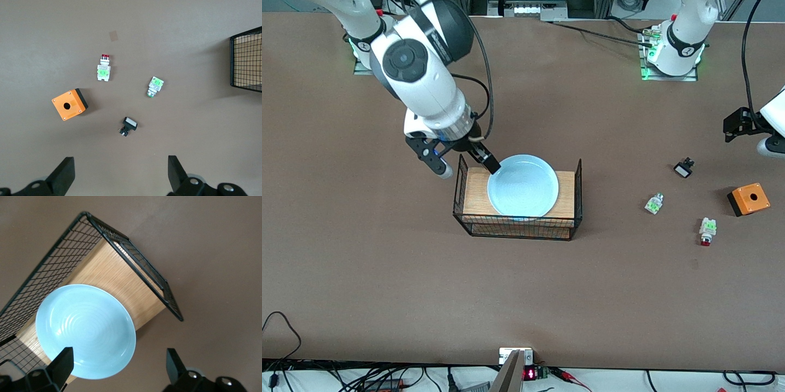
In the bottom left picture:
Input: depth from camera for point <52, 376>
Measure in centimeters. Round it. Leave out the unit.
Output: 11
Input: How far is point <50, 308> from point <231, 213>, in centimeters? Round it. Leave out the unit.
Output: 42
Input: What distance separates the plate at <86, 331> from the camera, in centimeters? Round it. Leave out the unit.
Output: 28
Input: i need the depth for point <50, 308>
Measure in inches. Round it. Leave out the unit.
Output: 10
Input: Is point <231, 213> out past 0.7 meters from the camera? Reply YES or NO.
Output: NO
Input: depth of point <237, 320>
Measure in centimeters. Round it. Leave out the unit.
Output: 41
